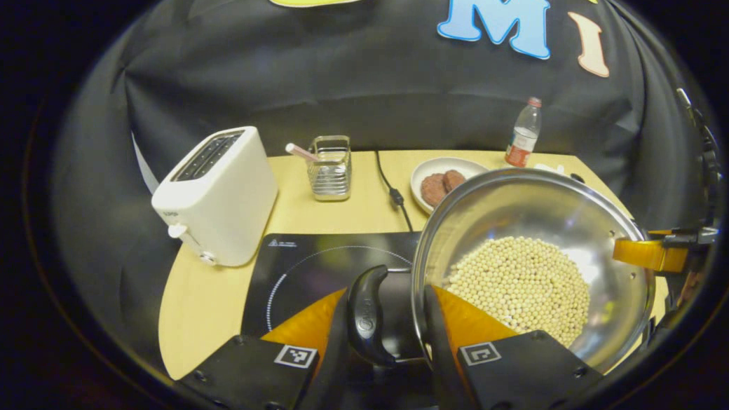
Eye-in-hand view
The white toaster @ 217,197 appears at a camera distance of 27.9 cm.
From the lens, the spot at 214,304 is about 29.7 cm away.
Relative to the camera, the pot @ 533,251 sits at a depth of 20.7 cm.
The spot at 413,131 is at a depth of 57.7 cm.
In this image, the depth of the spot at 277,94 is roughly 47.7 cm.
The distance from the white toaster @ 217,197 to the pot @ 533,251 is 42.9 cm.
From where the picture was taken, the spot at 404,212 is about 41.3 cm away.
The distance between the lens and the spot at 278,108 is 51.0 cm.
